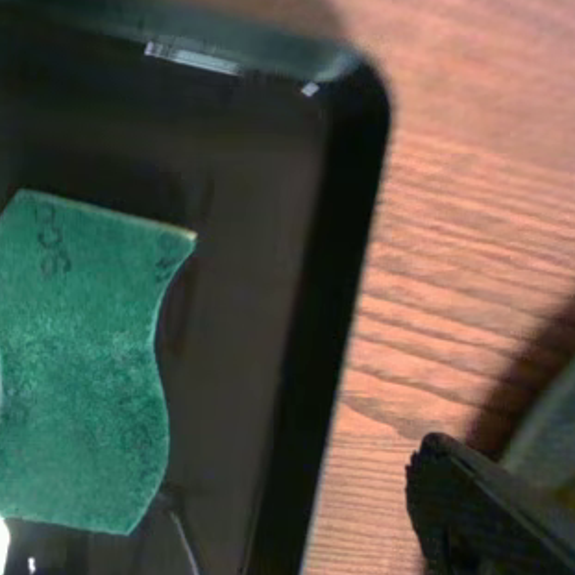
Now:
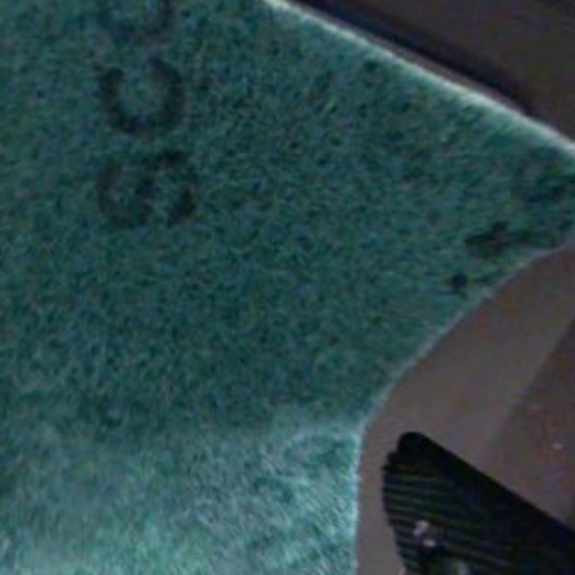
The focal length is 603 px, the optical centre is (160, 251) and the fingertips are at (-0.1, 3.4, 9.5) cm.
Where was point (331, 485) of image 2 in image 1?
[146, 371]
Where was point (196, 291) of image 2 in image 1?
[75, 294]
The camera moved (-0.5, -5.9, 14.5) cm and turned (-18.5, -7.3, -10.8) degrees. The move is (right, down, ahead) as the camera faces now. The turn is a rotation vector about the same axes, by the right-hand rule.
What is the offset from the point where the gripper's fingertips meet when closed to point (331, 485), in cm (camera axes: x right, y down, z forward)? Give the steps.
Same point in image 1: (146, 371)
Lens distortion: small
Without the rotation = (146, 371) rotated by (18.5, 7.3, 10.8) degrees = (219, 178)
Shift in y = 178 - 485 = -307 px
Pixels from centre = 178 - 251 = -73 px
Depth = (focal length × move down - pixels from centre × move ahead) / shift = (603 × (-5.9) - (-73) × 14.5) / (-307) = (-3557.7 - (-1058.5)) / (-307) = -2499.2 / (-307) = 8.1 cm
Right of the camera = (x - centre x) × depth / focal length = (331 - 160) × 8.1 / 603 = 2.3 cm
Down from the camera = (y - centre y) × depth / focal length = (485 - 251) × 8.1 / 603 = 3.1 cm
From the fingertips = (right, down, depth) - fingertips = (2.3, 3.1, 8.1) - (-0.1, 3.4, 9.5) = (2.4, -0.3, -1.4) cm
Between the fingers? maybe
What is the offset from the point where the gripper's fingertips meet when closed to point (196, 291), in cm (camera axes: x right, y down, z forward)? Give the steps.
Same point in image 1: (75, 294)
Lens distortion: small
Without the rotation = (75, 294) rotated by (18.5, 7.3, 10.8) degrees = (163, 87)
Shift in y = 87 - 291 = -204 px
Pixels from centre = 87 - 251 = -164 px
Depth = (focal length × move down - pixels from centre × move ahead) / shift = (603 × (-5.9) - (-164) × 14.5) / (-204) = (-3557.7 - (-2378)) / (-204) = -1179.7 / (-204) = 5.8 cm
Right of the camera = (x - centre x) × depth / focal length = (196 - 160) × 5.8 / 603 = 0.3 cm
Down from the camera = (y - centre y) × depth / focal length = (291 - 251) × 5.8 / 603 = 0.4 cm
From the fingertips = (right, down, depth) - fingertips = (0.3, 0.4, 5.8) - (-0.1, 3.4, 9.5) = (0.4, -3.0, -3.7) cm
Between the fingers? no
